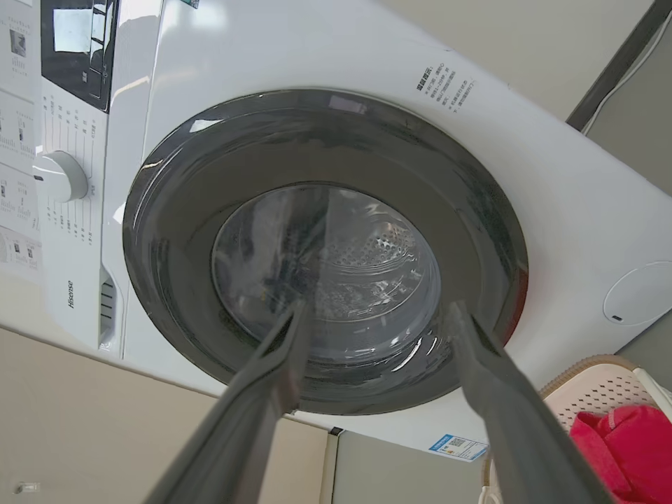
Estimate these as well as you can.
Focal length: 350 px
<question>Which sits further from the lens, point (164, 34) or point (563, 292)?</question>
<answer>That's point (563, 292).</answer>
<question>How far does the camera sit from point (201, 160) (inches)? Round it.</question>
<answer>Looks like 13 inches.</answer>
<question>distance from camera to point (145, 337) (inches)? Round it.</question>
<answer>Around 21 inches.</answer>
<question>From the camera, how far is point (245, 155) (inches)? Round it.</question>
<answer>13 inches, roughly.</answer>
<question>I'd like the distance from the camera to point (416, 135). I need it in inches. Round it.</question>
<answer>I'd estimate 11 inches.</answer>
<question>From where this photo was taken, how far away is point (462, 201) (inches)? Round it.</question>
<answer>12 inches.</answer>
<question>Not the pixel distance, the real one: how far is point (462, 201) from point (563, 292) (inches)? Round it.</question>
<answer>Just about 8 inches.</answer>
